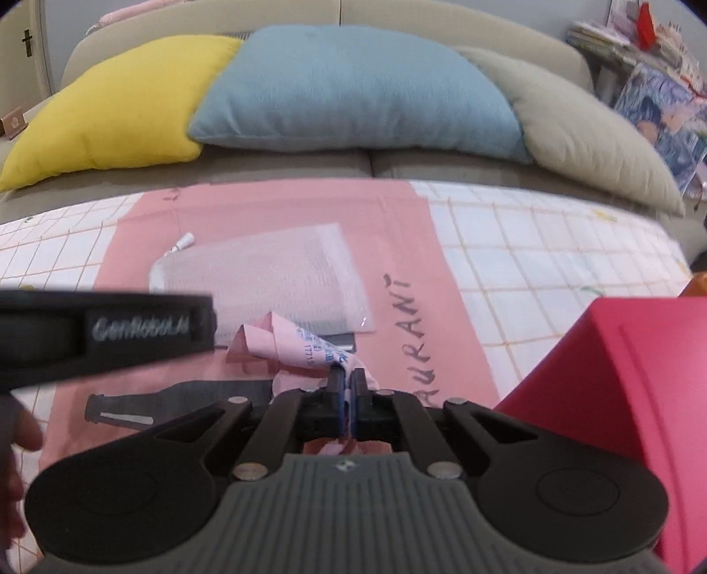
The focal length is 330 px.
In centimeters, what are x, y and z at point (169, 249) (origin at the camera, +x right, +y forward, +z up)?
(-14.6, 24.0, 3.9)

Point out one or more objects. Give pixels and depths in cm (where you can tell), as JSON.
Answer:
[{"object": "pouch", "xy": [265, 287], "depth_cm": 21.8}, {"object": "crumpled pink cloth", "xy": [292, 349], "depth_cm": 14.8}, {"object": "red box", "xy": [628, 398]}]

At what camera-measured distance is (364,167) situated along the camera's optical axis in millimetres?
397

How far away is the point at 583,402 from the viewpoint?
0.072 meters

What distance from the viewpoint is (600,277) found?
0.858ft

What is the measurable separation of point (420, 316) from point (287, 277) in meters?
0.093

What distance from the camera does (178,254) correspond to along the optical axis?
0.219 meters

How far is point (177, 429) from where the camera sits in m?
0.069

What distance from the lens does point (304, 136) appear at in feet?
1.097

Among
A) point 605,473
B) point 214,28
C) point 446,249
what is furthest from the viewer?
point 214,28

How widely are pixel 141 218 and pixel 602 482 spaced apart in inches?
13.77

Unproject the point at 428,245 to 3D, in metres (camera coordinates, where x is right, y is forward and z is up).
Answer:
(0.064, 0.260, 0.043)

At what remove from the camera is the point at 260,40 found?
1.265 ft

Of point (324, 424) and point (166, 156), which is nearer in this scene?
point (324, 424)

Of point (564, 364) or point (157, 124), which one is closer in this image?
point (564, 364)

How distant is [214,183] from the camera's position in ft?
1.094

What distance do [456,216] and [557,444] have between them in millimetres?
258

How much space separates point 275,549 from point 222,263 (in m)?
0.213
